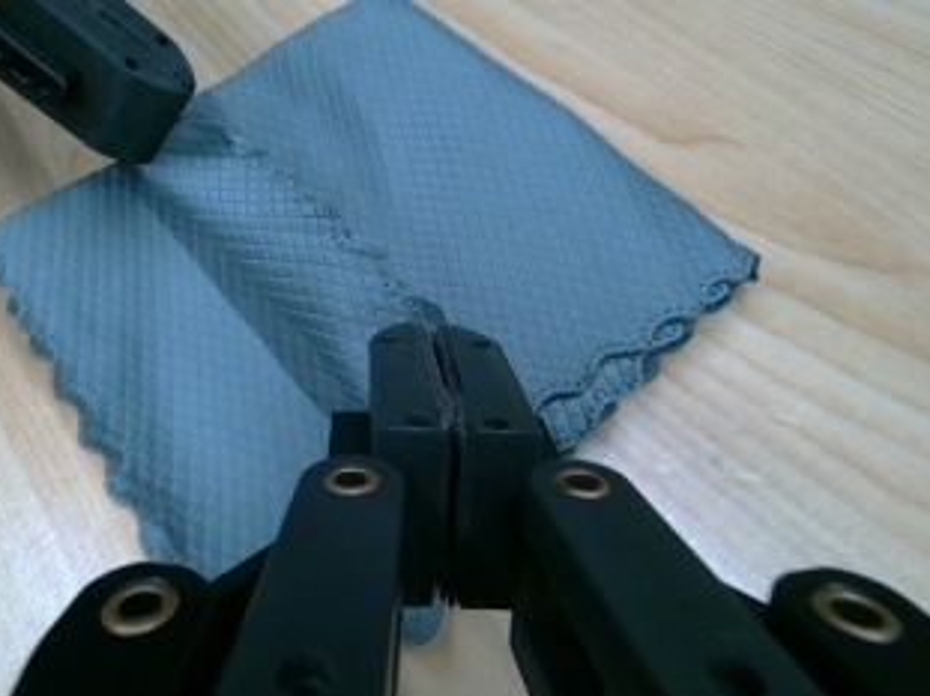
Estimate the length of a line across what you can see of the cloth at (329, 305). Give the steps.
Actual span ≈ 12.5 cm
Edges: (99, 451), (599, 135)
Apparent span = √((599 − 99)² + (451 − 135)²) = 591 px
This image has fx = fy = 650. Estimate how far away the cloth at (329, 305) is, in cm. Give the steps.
Distance from the camera = focal length × actual span / apparent span = 650 × 12.5 / 591 = 13.7 cm
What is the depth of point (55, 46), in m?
0.124
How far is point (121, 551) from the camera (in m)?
0.106
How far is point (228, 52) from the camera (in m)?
0.190
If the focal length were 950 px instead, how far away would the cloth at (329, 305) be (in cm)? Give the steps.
Distance from the camera = focal length × actual span / apparent span = 950 × 12.5 / 591 = 20.1 cm
